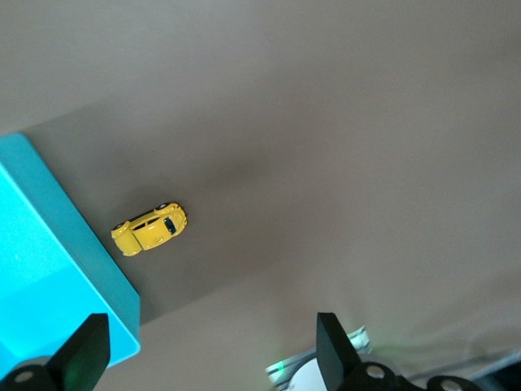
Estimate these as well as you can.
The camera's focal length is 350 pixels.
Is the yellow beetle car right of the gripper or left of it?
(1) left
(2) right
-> 1
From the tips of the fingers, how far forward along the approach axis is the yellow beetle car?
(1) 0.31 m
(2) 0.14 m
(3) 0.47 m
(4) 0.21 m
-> 1
